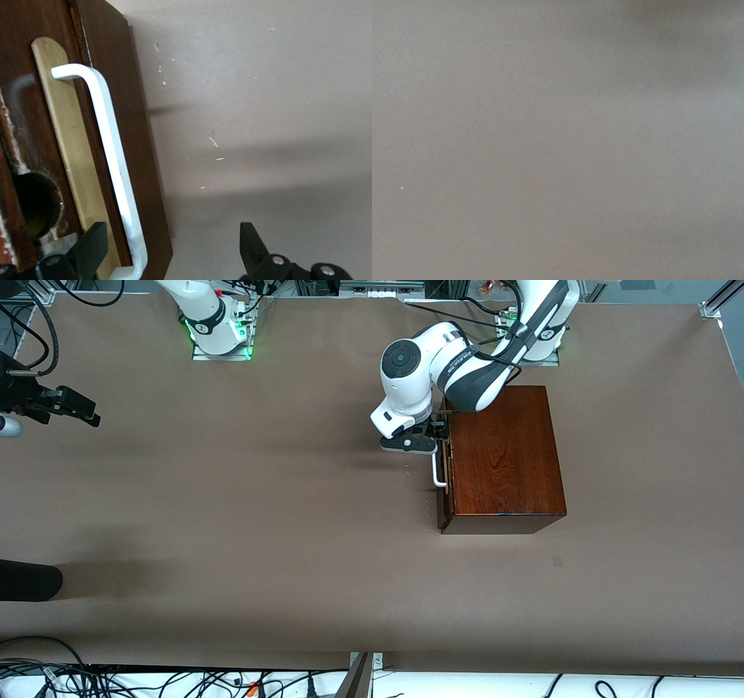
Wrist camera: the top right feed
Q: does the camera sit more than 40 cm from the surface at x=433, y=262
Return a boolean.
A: true
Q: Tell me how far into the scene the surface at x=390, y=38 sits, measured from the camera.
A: Close to 54.1 cm.
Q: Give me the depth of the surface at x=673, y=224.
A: 59.3 cm, roughly.
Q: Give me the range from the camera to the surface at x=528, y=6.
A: Depth: 55.9 cm.
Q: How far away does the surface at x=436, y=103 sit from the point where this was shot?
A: The camera is 55.1 cm from the surface at x=436, y=103.
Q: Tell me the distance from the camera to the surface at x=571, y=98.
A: 57.0 cm, roughly.
